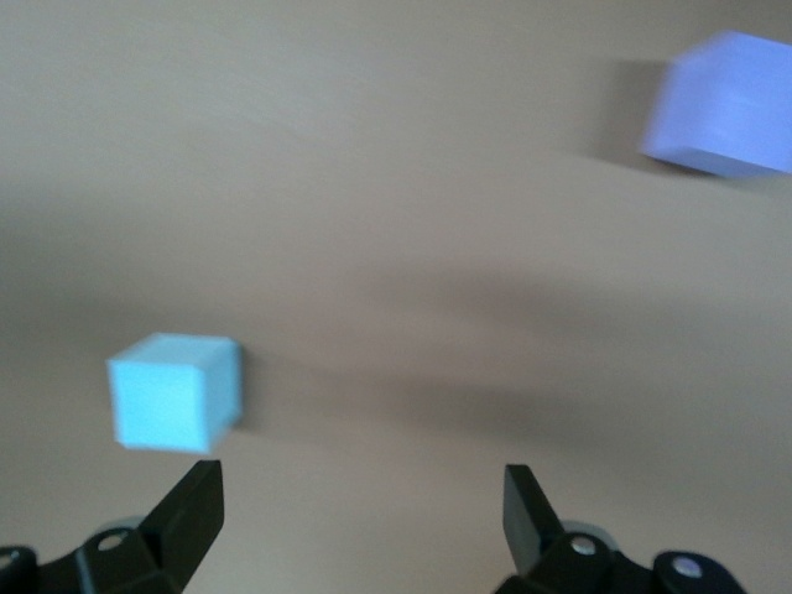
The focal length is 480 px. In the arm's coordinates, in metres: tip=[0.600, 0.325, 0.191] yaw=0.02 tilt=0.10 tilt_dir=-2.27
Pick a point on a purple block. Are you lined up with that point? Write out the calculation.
Purple block: pixel (724, 104)
Spot straight below the gripper: (399, 329)
Error right in the picture ~ 0.182 m
Error up in the picture ~ 0.142 m
Picture right, in the arm's axes = (cos(yaw), sin(yaw)) = (cos(0.02), sin(0.02)) = (1.000, 0.020)
Picture up, in the arm's axes = (-sin(yaw), cos(yaw)) = (-0.020, 1.000)
Move = error right * picture right + error up * picture up = 0.182 * (1.000, 0.020) + 0.142 * (-0.020, 1.000) = (0.179, 0.146) m
Goal = tip + move = (0.600, 0.325) + (0.179, 0.146) = (0.779, 0.471) m
Distance to move = sqrt(0.179**2 + 0.146**2) = 0.231 m
Lined up (within 0.02 m)? 0.231 >= 0.02, so no
